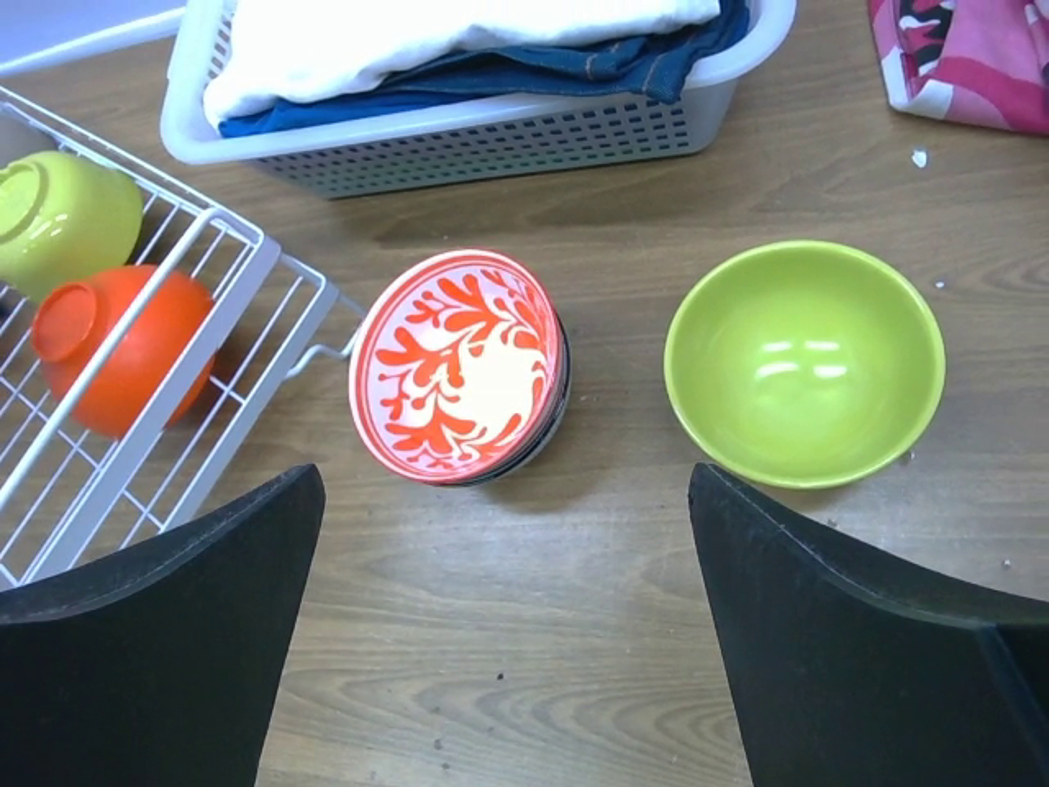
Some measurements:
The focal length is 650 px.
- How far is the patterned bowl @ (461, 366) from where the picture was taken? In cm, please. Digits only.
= 35.2
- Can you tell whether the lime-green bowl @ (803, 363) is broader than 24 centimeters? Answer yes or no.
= no
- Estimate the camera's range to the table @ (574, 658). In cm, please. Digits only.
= 32.0
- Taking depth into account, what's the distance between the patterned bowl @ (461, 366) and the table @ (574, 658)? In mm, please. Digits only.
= 162
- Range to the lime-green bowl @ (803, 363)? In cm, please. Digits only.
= 30.4
